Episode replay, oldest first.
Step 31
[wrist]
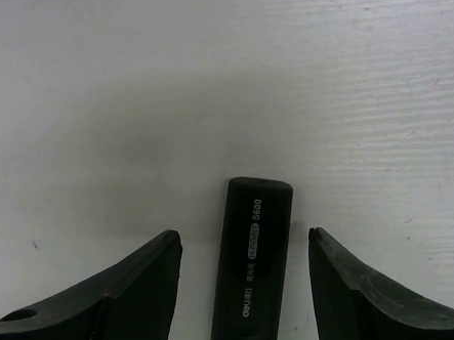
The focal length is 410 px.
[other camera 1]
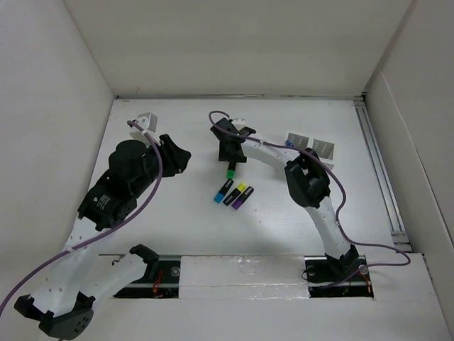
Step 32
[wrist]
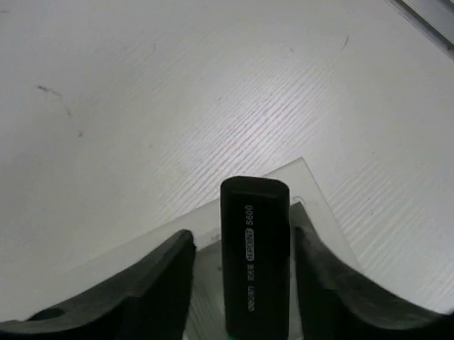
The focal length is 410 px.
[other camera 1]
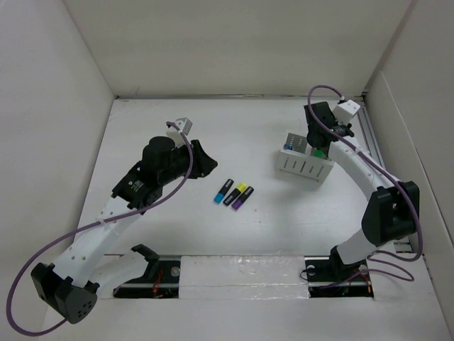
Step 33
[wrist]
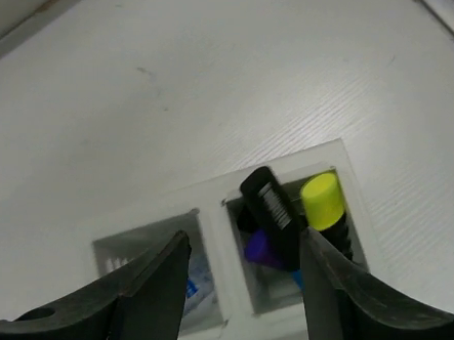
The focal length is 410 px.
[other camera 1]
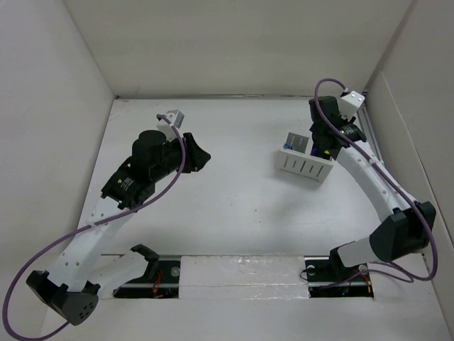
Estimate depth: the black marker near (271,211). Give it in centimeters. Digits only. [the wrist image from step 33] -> 24.1
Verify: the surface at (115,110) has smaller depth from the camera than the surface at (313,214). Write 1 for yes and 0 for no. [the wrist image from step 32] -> 0
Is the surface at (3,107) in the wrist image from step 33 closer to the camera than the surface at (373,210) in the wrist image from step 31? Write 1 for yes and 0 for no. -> 0
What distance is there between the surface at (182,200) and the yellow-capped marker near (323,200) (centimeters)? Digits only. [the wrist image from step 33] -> 8.9
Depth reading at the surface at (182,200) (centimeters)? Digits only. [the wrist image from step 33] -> 26.3
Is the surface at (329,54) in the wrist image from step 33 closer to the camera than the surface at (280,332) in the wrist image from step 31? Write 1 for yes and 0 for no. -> 0
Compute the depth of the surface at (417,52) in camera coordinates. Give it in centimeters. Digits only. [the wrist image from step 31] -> 13.1
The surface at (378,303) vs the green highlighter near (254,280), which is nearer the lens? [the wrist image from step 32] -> surface at (378,303)
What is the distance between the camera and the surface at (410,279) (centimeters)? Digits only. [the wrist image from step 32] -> 29.2
